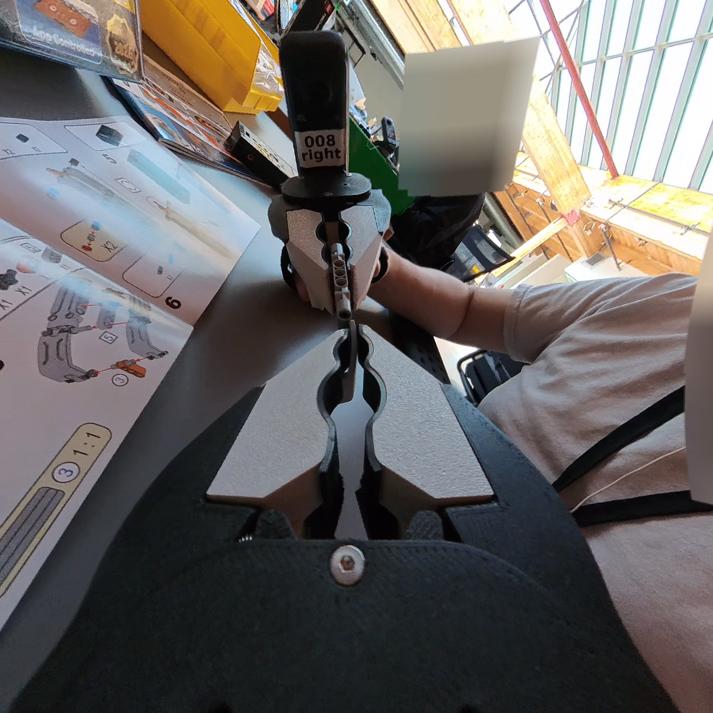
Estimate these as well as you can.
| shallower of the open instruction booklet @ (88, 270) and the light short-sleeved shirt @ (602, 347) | open instruction booklet |
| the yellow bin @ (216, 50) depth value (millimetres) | 391 |
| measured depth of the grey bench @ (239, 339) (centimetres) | 19.1 |
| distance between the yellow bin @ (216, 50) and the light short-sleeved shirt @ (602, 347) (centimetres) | 59.8 |
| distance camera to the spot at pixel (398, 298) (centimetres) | 42.4 |
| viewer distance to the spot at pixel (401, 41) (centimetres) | 493.8 |
